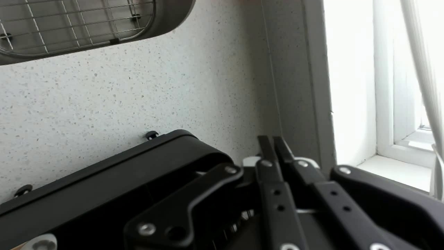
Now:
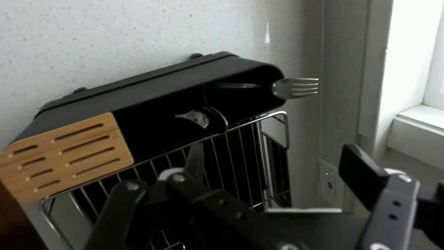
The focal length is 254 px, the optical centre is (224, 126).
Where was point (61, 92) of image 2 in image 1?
[3, 193]
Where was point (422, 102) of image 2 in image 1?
[377, 153]
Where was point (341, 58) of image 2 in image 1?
[295, 117]
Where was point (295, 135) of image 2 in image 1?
hidden
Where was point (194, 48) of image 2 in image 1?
[149, 126]
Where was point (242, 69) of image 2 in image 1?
[188, 161]
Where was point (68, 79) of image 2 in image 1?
[11, 178]
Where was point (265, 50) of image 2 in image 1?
[222, 117]
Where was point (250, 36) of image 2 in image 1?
[205, 106]
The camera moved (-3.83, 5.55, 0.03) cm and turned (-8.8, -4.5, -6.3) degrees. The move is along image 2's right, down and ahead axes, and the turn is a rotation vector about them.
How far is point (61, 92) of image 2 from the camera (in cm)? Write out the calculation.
In image 1: (3, 193)
Lens distortion: small
Without the rotation = (3, 193) rotated by (8.8, 4.5, 6.3) degrees = (36, 128)
Shift in y = 128 - 92 = 36 px
Pixels from centre = 128 - 126 = 2 px
Depth = (focal length * move down - pixels from centre * move ahead) / shift = (254 * 5.55 - 2 * 0.03) / 36 = (1409.7 - 0.06) / 36 = 1409.64 / 36 = 39.2 cm
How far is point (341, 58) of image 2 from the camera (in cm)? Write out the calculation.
In image 1: (295, 117)
Lens distortion: small
Without the rotation = (295, 117) rotated by (8.8, 4.5, 6.3) degrees = (321, 86)
Shift in y = 86 - 58 = 28 px
Pixels from centre = 86 - 126 = -40 px
Depth = (focal length * move down - pixels from centre * move ahead) / shift = (254 * 5.55 - (-40) * 0.03) / 28 = (1409.7 - (-1.2)) / 28 = 1410.9 / 28 = 50.4 cm
